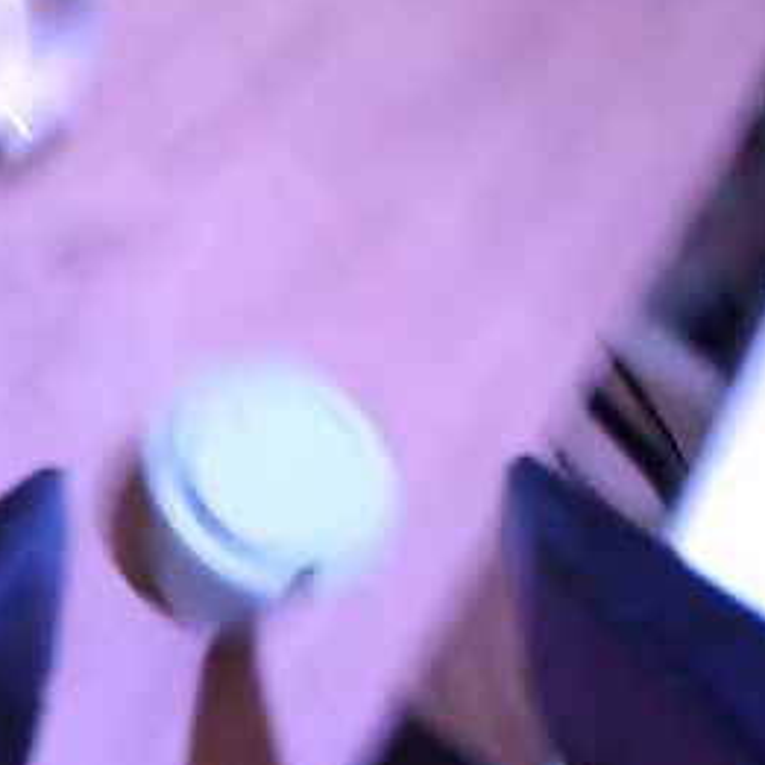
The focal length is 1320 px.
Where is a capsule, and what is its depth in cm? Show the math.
Position in the image: (262, 485)
Edges: (215, 368), (294, 589)
Span in the image = √((294 − 215)² + (589 − 368)²) = 235 px
Actual span ≈ 3.4 cm
Distance = focal length × actual span ÷ span in the image = 1320 × 3.4 ÷ 235 = 19.1 cm
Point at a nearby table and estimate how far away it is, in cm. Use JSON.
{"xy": [455, 21], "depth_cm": 32.7}
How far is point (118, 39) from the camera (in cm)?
29.9
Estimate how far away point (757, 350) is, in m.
0.285
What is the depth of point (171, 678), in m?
0.213
